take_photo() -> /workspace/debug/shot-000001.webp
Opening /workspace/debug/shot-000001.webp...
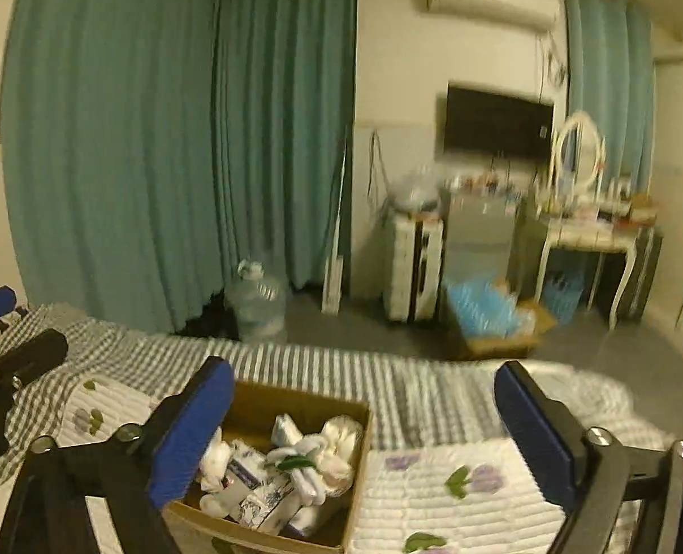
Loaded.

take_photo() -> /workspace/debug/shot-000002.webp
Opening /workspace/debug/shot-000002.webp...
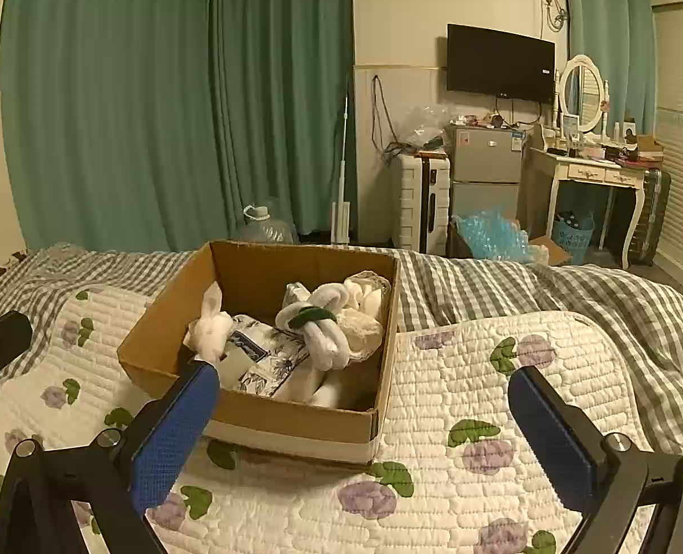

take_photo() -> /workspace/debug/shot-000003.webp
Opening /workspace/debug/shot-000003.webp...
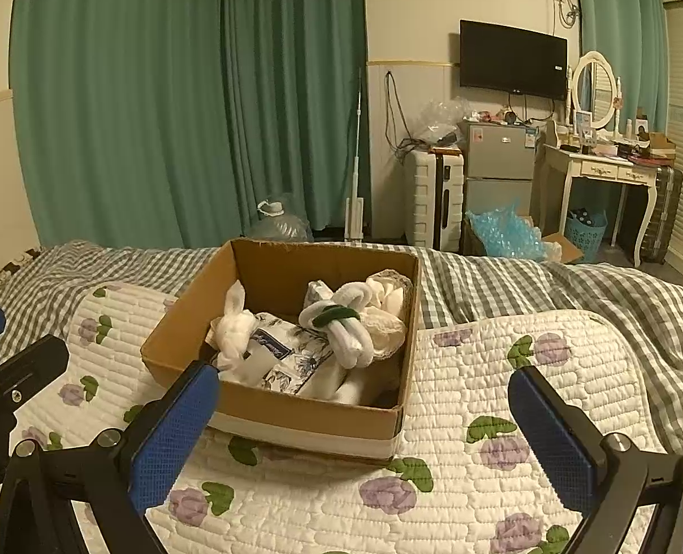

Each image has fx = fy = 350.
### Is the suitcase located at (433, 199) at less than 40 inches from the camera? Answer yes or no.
No.

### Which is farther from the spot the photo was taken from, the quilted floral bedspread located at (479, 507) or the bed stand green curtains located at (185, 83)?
The bed stand green curtains.

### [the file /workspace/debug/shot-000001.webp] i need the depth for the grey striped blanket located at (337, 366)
Around 23.7 inches.

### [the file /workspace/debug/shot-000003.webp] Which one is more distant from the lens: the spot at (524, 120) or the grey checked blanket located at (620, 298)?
The spot at (524, 120).

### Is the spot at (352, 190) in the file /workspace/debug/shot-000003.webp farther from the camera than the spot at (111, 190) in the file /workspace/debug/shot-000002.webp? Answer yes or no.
Yes.

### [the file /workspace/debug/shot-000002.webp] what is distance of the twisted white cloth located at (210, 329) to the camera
Around 11.8 inches.

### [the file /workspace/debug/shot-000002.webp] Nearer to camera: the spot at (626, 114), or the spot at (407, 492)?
The spot at (407, 492).

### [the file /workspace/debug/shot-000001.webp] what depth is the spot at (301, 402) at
Around 15.8 inches.

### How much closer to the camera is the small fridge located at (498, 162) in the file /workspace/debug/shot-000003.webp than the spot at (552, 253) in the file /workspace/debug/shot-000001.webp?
11.4 inches.

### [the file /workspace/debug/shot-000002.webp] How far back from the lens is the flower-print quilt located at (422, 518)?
Around 8.8 inches.

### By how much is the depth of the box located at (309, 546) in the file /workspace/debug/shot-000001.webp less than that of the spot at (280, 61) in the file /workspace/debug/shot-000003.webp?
62.0 inches.

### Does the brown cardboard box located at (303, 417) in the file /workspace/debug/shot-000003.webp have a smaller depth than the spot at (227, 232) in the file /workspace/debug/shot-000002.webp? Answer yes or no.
Yes.

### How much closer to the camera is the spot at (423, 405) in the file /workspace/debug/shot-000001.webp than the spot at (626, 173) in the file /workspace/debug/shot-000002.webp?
37.5 inches.

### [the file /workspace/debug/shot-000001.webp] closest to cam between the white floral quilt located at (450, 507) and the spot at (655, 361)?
The white floral quilt located at (450, 507).

